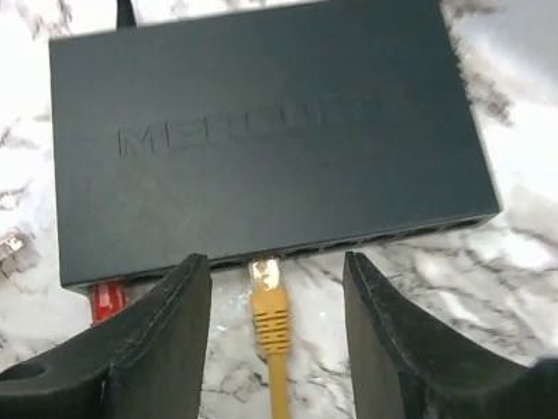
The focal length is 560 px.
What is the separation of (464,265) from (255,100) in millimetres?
104

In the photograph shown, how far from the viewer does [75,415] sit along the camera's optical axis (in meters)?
0.062

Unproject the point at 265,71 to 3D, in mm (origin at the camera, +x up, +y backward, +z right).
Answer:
(53, -213, -5)

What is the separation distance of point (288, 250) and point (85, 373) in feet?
0.411

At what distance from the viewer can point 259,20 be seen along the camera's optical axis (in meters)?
0.219

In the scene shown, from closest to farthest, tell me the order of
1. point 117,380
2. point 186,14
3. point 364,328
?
point 117,380 → point 364,328 → point 186,14

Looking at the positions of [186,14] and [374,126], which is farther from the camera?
[186,14]

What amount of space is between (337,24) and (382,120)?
0.045m

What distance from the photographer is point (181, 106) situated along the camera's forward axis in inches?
8.25

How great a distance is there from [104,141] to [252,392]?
0.107m

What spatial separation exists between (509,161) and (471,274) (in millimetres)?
52

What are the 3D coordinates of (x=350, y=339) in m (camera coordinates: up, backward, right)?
(-0.034, -0.146, 0.019)

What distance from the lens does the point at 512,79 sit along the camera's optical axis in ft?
0.782

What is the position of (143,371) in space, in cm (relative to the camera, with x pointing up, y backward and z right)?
(-2.5, -8.7, -2.1)

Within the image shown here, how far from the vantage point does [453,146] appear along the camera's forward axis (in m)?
0.203

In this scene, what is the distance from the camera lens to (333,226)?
0.196m

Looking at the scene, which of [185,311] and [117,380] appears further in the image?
[185,311]

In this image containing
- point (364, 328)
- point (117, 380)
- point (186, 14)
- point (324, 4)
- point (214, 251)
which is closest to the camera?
point (117, 380)

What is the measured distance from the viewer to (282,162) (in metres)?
0.203

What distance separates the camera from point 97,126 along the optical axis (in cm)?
20.8

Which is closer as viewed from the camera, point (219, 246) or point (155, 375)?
point (155, 375)

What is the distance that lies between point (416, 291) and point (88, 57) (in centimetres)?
15.7

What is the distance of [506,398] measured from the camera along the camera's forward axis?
1.63 inches
